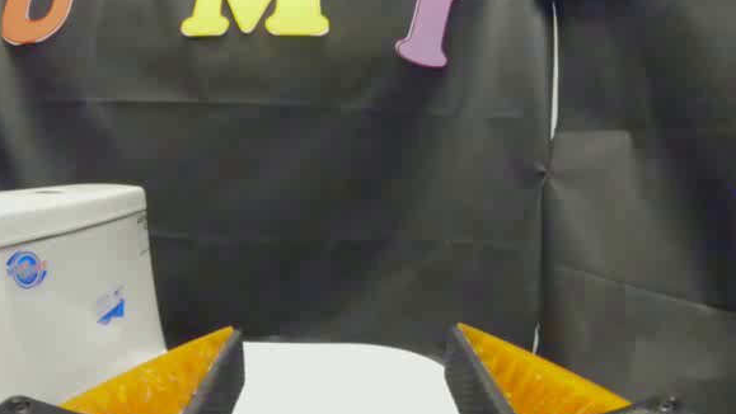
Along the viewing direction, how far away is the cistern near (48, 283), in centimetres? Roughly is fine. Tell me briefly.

33 centimeters.

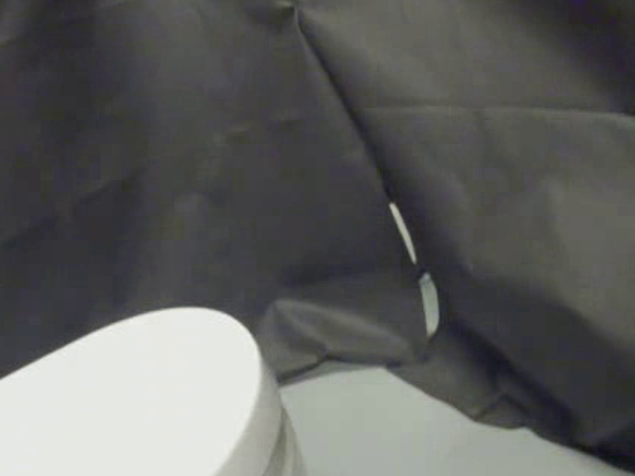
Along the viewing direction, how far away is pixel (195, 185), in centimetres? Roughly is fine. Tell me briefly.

99 centimeters.

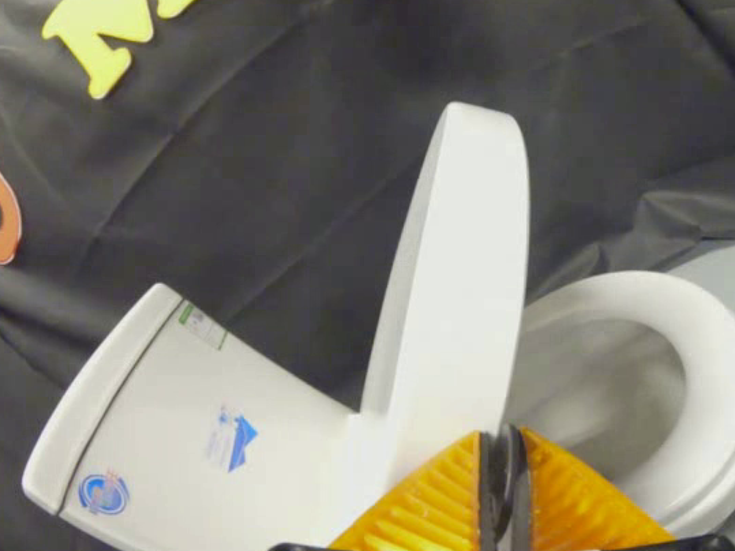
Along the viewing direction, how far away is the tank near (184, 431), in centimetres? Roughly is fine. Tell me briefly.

39 centimeters.

